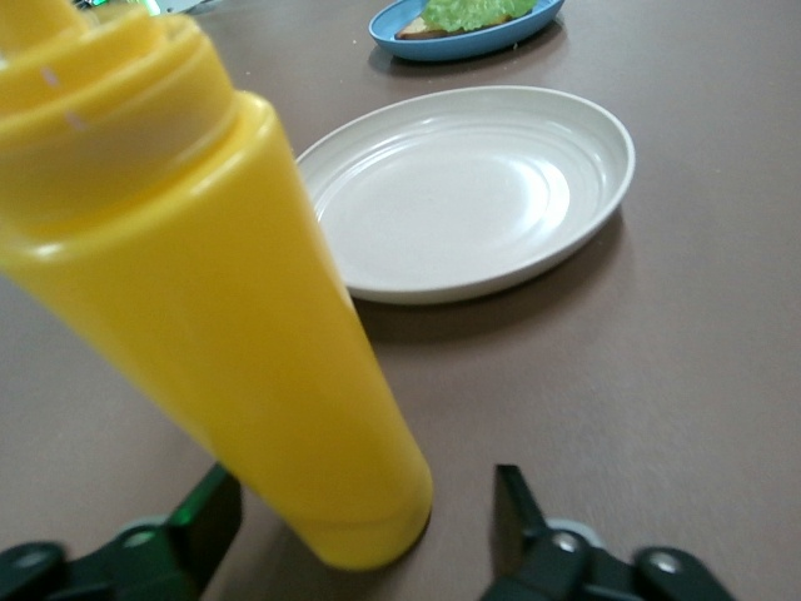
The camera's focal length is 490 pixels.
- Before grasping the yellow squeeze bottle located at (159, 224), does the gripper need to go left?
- Yes
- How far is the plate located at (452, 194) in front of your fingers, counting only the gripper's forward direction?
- Around 5.1 inches to go.
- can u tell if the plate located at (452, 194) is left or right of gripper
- From what I can see, right.
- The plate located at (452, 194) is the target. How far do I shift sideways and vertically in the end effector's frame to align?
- Shift 1.6 inches right and 4.2 inches up.
